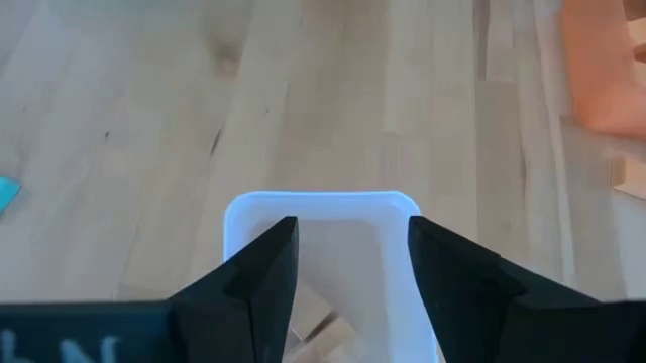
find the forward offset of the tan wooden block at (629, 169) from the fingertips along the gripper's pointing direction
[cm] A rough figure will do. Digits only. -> 21
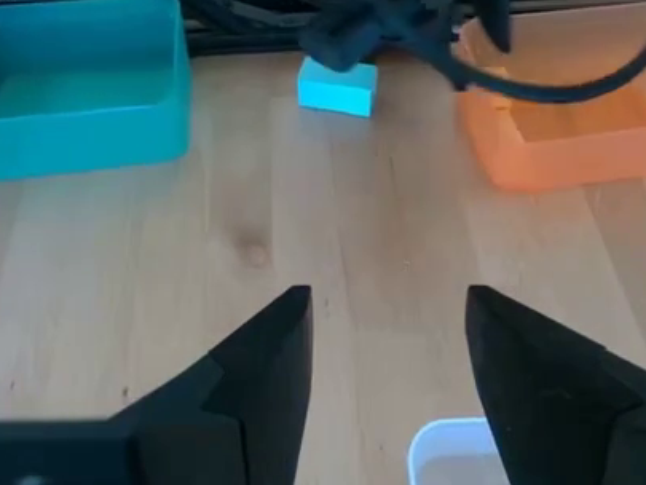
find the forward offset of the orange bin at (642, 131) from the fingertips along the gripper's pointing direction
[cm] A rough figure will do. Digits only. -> 26
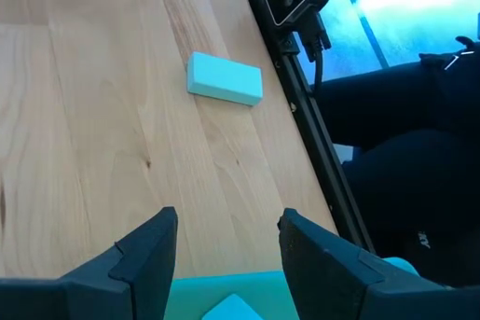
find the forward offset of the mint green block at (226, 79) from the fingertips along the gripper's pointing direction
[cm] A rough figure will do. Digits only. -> 15
